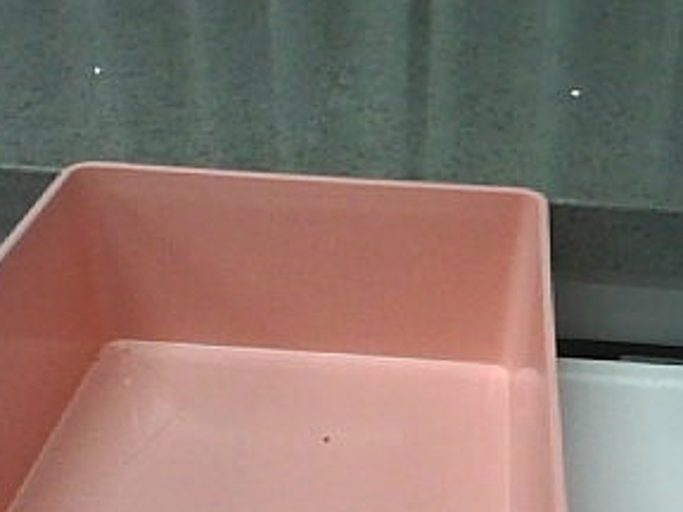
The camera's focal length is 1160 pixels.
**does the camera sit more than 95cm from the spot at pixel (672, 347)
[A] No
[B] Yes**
A

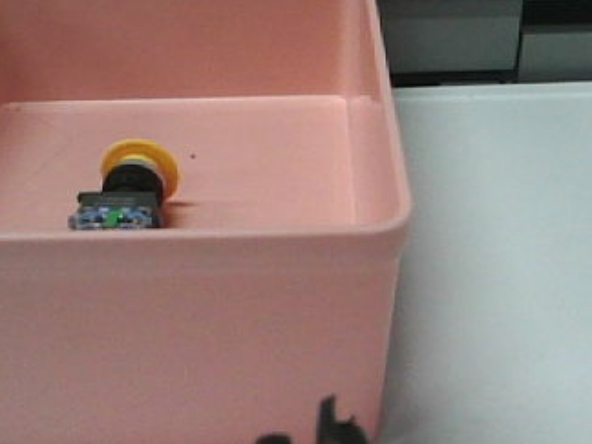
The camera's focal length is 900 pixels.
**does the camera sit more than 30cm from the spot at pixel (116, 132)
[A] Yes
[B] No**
A

